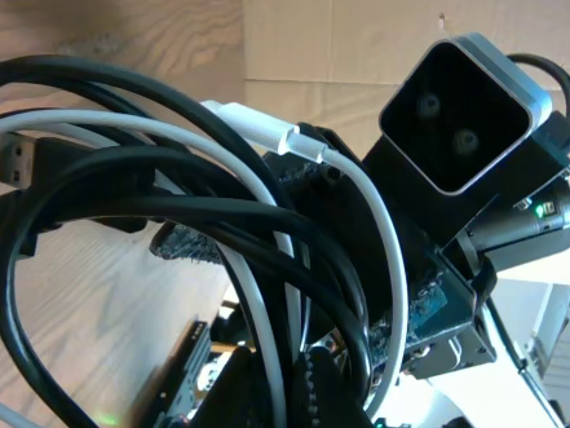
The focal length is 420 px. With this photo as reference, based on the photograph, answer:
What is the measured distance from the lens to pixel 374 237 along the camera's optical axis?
158mm

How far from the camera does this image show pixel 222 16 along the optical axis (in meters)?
0.70

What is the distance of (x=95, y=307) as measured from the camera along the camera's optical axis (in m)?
0.41

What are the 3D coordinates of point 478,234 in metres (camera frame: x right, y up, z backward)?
(0.102, -0.011, -0.221)

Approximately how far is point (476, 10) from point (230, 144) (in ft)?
2.62

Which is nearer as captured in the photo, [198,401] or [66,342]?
[66,342]

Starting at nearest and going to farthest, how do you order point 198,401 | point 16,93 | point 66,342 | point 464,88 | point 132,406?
point 464,88 < point 16,93 < point 66,342 < point 132,406 < point 198,401

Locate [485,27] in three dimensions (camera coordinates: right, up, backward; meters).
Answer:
(0.352, 0.327, -0.740)

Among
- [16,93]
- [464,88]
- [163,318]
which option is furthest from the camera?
[163,318]

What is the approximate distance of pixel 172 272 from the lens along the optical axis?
58.2 centimetres

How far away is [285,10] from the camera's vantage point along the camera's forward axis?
787 millimetres

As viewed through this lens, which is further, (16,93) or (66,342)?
(66,342)

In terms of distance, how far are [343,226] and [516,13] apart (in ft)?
2.48

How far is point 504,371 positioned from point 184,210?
0.953 ft

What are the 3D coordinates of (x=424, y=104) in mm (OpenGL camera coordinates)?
(48, 38, -145)

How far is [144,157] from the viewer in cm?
8.7

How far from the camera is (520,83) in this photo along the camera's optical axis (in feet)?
0.44

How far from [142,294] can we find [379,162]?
1.309 feet

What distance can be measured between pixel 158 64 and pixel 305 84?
411 mm

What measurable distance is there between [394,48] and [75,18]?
0.60 meters

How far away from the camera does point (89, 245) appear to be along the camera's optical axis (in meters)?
0.39

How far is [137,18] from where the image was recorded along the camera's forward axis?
438mm

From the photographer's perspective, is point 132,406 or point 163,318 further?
point 163,318
